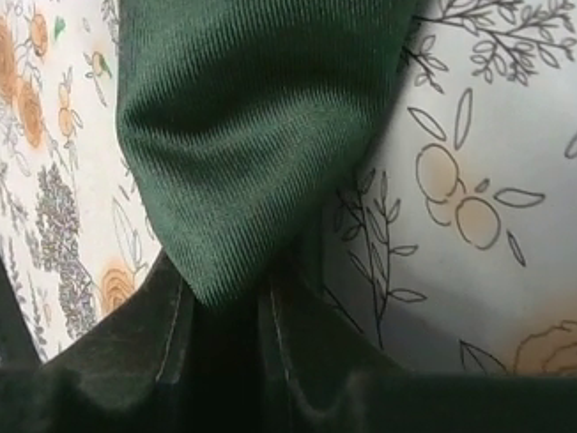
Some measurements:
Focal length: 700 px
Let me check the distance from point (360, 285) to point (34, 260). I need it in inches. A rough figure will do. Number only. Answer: 9
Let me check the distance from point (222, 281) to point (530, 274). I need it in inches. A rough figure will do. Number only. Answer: 2
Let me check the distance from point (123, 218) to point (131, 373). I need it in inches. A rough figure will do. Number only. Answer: 6
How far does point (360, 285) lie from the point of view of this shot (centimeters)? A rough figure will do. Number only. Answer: 14
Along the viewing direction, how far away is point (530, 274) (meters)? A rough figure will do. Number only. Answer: 0.11
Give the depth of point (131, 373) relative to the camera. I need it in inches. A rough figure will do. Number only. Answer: 3
